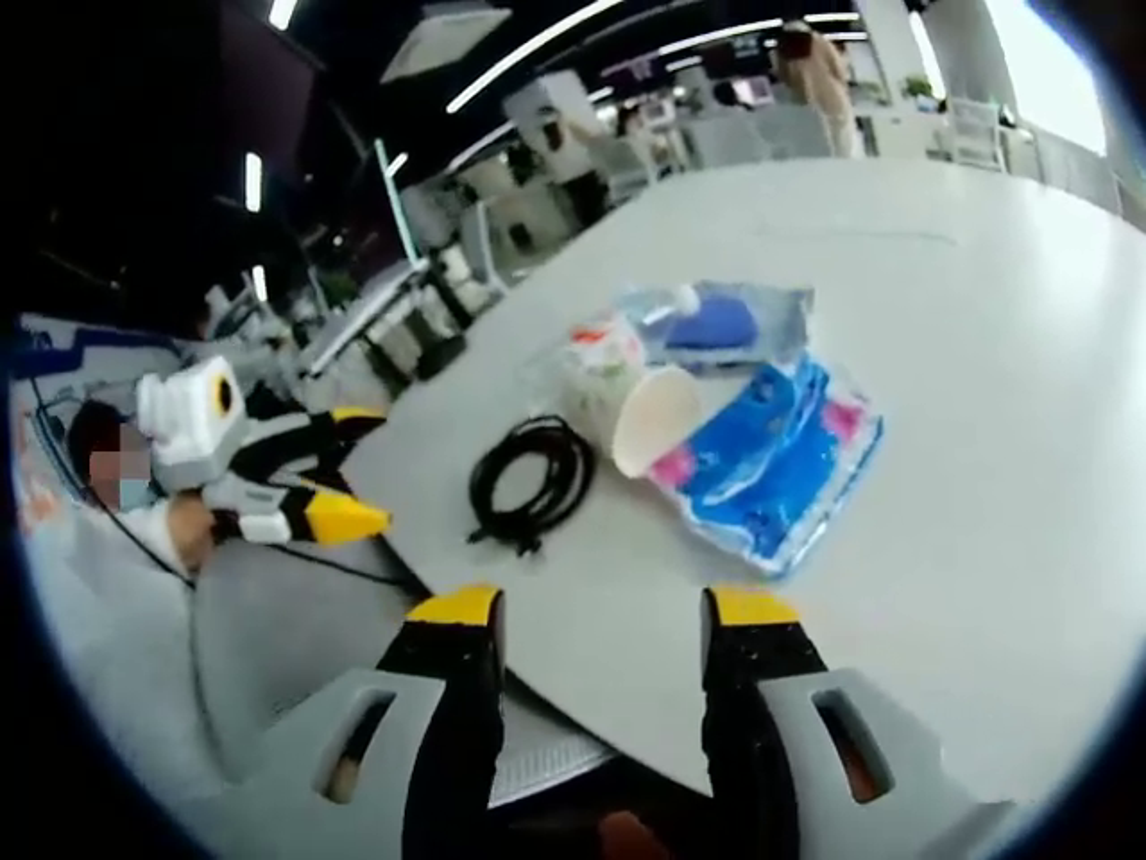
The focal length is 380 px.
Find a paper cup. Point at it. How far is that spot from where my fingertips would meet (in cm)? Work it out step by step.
Where the fingertips would meet: pixel (624, 574), depth ≈ 12.8 cm
Paper cup: pixel (631, 407), depth ≈ 22.2 cm
Forward = object depth - fingertip depth = 22.2 - 12.8 = 9.4 cm
Right of the fingertips ≈ 1.1 cm
Down from the fingertips ≈ -6.2 cm
Total distance = √(forward² + right² + down²) = √(9.4² + 1.1² + (-6.2)²) = 11.3 cm
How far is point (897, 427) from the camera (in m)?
0.19
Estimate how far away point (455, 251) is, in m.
1.85
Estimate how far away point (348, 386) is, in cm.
156.4
